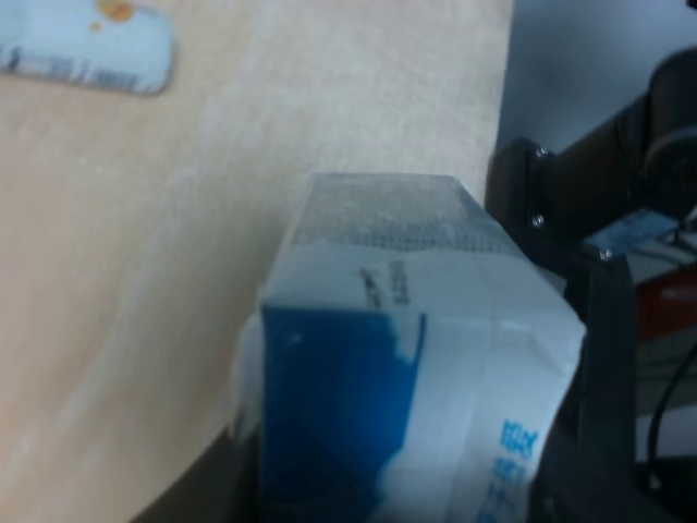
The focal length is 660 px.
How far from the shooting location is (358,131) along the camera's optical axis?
1.590 feet

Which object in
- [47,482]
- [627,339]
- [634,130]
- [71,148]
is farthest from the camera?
[627,339]

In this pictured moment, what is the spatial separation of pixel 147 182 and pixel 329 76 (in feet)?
0.55

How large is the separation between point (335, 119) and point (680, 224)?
246mm

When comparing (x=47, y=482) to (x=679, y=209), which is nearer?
(x=47, y=482)

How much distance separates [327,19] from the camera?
0.51 metres

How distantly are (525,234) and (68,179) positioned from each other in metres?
0.31

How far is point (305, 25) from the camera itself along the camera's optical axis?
1.622ft

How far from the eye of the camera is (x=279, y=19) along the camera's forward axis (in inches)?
19.05

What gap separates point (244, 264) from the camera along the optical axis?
40.5 centimetres

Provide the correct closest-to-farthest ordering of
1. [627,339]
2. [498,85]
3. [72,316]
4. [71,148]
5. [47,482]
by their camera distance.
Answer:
[47,482]
[72,316]
[71,148]
[627,339]
[498,85]

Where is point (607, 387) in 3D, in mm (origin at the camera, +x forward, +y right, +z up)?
(475, 184, -92)

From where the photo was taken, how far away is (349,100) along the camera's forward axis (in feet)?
1.61

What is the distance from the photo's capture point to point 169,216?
39.1cm

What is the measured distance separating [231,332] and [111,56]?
0.17 m

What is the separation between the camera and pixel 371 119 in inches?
19.46

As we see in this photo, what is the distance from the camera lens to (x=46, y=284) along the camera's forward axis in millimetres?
347

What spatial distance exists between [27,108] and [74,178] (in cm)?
4.6

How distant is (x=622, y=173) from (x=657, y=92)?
58 mm

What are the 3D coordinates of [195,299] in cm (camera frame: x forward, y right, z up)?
(38.4, -8.8, -2.3)

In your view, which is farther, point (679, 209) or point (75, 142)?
point (679, 209)

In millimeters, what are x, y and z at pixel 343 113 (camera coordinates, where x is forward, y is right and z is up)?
(483, -3, 105)

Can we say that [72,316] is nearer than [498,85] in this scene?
Yes
